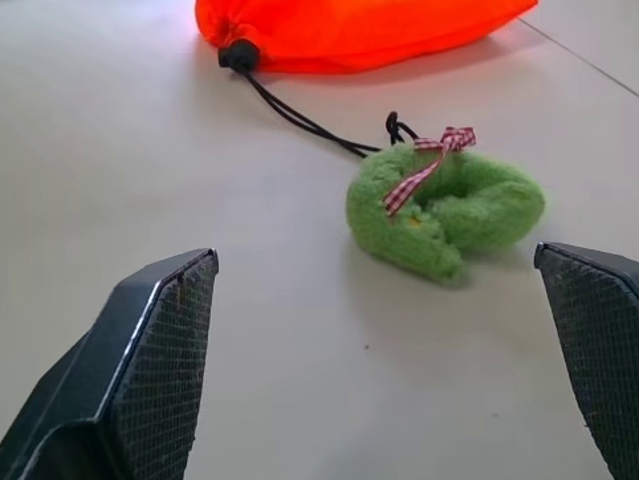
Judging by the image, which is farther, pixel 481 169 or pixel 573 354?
pixel 481 169

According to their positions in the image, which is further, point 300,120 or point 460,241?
point 300,120

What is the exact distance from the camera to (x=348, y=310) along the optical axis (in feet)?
0.587

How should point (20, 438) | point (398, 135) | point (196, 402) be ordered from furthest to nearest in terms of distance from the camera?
point (398, 135) → point (196, 402) → point (20, 438)

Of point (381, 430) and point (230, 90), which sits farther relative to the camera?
point (230, 90)

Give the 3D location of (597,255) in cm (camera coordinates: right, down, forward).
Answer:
(4.7, 0.3, 8.7)

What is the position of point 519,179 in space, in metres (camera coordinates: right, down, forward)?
(0.077, -0.023, 0.201)

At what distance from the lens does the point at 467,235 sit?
0.611ft

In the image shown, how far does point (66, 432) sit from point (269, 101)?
225 mm

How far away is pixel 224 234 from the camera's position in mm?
199

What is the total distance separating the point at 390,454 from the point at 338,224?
0.094 meters

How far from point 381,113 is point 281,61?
0.060 meters

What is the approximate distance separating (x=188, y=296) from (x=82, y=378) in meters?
0.025

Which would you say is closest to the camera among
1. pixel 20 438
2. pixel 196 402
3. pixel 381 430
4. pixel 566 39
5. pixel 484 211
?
pixel 20 438

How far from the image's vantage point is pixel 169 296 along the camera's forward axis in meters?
0.077

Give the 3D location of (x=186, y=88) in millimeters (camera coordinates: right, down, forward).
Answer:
(-68, -77, 268)

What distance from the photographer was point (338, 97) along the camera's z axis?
27.3 cm

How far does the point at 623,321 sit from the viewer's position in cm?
7.3

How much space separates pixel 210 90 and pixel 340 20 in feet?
0.250

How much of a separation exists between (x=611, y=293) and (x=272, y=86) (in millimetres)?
226

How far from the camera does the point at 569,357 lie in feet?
0.301

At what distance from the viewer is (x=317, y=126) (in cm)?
25.1

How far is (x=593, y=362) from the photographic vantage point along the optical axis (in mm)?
82
